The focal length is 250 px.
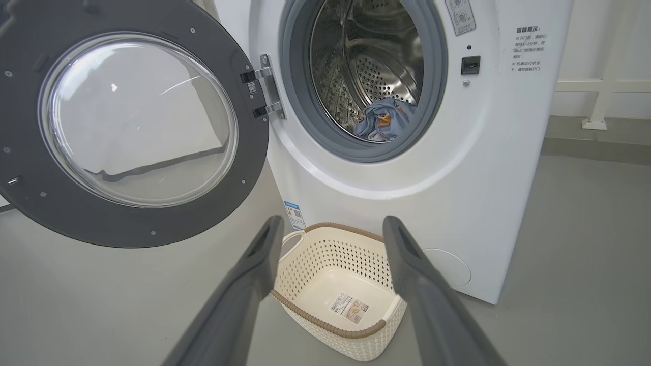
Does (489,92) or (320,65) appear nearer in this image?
(489,92)

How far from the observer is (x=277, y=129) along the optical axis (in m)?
0.601

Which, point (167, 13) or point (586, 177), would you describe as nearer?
point (167, 13)

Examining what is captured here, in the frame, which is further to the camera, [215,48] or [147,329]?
[147,329]

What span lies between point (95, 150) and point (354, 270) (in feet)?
1.848

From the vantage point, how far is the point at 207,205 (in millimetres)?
511

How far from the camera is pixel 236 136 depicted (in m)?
0.515

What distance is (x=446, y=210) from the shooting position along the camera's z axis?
0.424 m

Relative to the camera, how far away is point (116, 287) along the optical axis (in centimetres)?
76.5

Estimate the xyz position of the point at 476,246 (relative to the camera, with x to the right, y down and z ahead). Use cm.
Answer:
(26.4, 11.2, 42.2)

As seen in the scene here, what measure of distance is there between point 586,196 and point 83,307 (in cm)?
152.5

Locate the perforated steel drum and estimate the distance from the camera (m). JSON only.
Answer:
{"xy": [376, 76], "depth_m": 0.695}

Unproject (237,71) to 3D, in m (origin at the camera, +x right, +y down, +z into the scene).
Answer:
(-0.168, -0.214, 0.485)

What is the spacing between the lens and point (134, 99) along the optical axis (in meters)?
0.390

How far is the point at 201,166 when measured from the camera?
489 mm

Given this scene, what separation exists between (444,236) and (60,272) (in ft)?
4.287

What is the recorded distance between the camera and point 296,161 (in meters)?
0.611

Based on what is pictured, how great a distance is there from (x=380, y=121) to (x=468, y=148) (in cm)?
25.6
